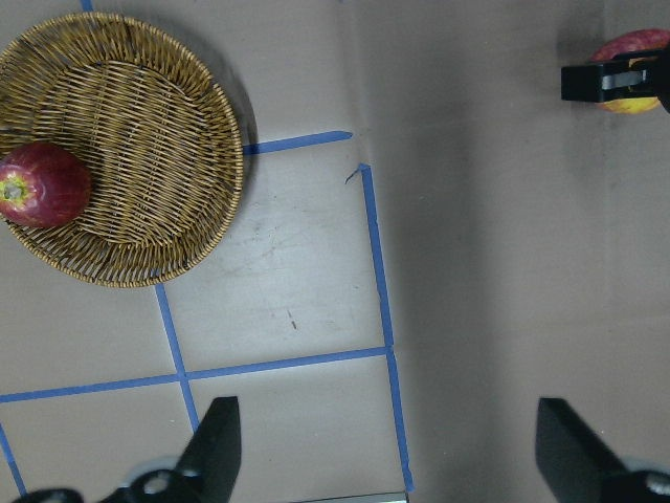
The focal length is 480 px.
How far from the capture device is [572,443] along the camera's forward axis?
12.3 centimetres

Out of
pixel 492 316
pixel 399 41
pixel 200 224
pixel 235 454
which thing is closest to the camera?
pixel 235 454

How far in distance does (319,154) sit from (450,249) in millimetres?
167

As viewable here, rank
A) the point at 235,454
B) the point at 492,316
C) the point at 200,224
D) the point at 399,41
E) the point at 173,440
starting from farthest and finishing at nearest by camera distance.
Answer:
the point at 173,440
the point at 492,316
the point at 200,224
the point at 399,41
the point at 235,454

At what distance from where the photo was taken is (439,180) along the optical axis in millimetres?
489

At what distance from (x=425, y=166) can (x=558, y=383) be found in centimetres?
28.8

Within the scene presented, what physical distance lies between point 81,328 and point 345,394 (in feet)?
0.994

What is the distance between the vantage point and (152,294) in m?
0.523

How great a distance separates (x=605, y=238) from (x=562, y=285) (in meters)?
0.064

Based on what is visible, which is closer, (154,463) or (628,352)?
(628,352)

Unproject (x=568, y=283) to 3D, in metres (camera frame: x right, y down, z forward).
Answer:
(0.243, 0.035, 0.513)

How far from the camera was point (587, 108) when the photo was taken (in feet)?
1.541

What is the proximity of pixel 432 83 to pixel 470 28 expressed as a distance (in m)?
0.059

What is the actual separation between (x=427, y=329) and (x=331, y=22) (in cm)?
32.6

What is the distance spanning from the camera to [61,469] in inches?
22.84

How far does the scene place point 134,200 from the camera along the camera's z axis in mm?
492

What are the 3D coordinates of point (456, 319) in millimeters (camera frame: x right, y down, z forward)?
(127, 74, 525)

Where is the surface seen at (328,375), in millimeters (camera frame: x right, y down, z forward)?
(-13, 141, 544)

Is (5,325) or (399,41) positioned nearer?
(399,41)

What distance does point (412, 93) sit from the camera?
18.44 inches

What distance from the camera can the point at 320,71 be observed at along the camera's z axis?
465mm

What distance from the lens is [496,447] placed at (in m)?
0.564

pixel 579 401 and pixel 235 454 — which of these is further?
pixel 579 401
